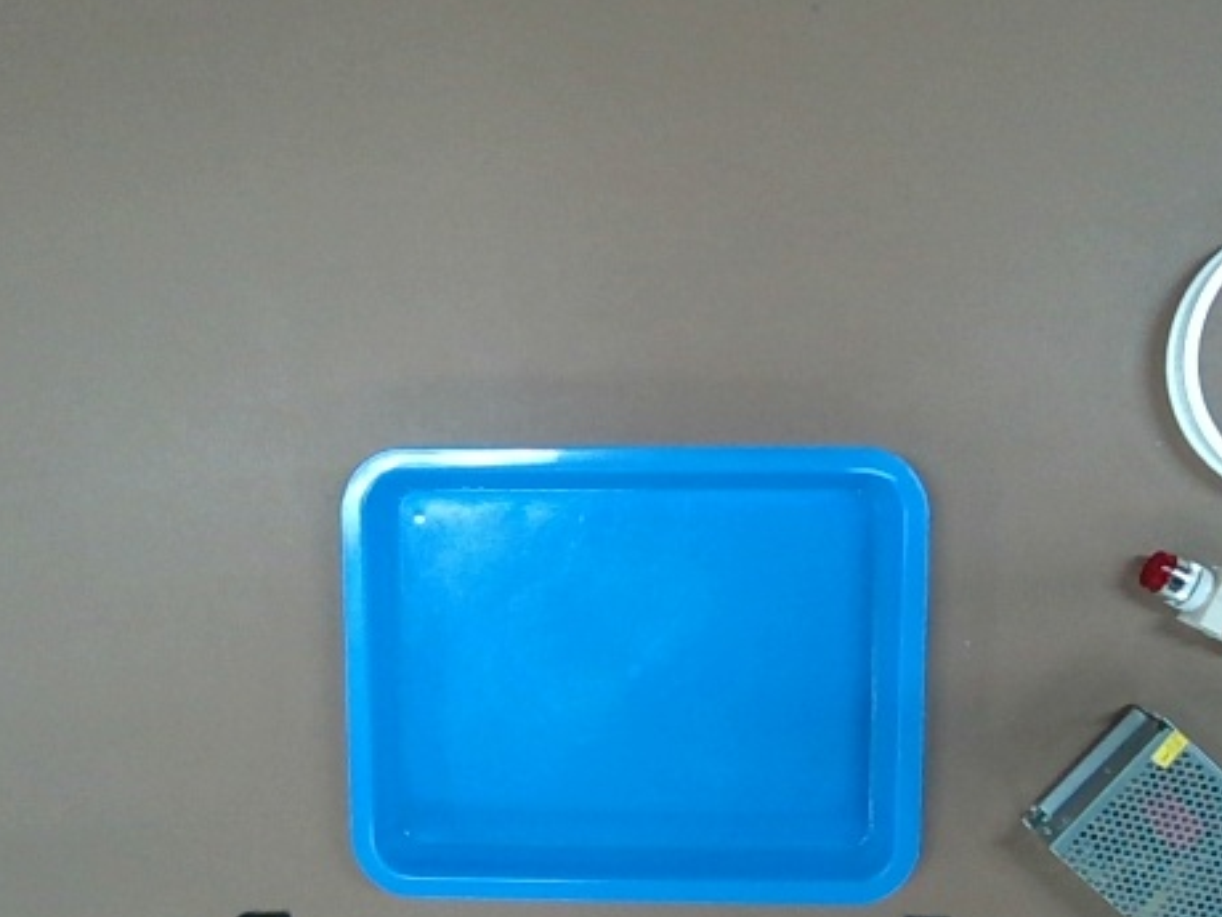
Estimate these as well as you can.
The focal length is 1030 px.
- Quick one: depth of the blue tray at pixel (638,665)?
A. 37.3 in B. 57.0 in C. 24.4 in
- C.
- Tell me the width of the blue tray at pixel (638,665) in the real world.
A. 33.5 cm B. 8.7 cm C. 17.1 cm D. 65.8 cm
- A.
